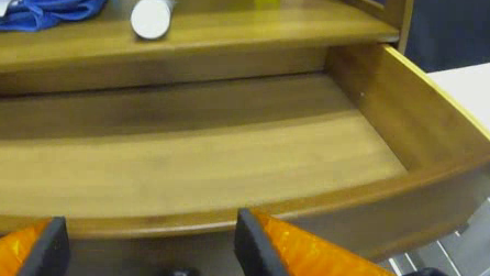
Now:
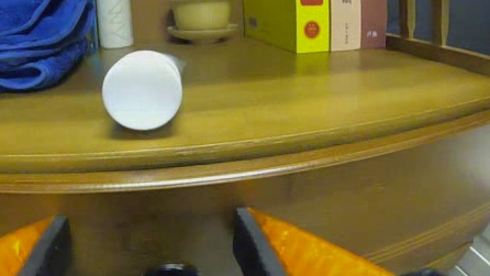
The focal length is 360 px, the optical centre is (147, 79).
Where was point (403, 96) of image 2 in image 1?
[303, 24]
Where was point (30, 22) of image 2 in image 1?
out of view
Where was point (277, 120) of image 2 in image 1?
[218, 33]
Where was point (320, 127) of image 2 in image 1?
[239, 36]
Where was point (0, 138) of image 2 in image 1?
[75, 44]
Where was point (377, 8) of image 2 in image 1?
out of view
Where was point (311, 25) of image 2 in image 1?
out of view
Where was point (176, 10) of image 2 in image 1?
out of view
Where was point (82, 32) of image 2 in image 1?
out of view
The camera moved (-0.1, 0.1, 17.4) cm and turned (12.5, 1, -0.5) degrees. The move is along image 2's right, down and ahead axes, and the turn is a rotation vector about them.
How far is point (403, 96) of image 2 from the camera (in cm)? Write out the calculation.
Match in image 1: (303, 24)
Lens distortion: too large to triangulate
Depth by eye ~ 18.0 cm
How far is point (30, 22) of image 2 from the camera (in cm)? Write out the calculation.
Match in image 1: out of view, so can't triangulate
Depth by eye ~ 27.1 cm
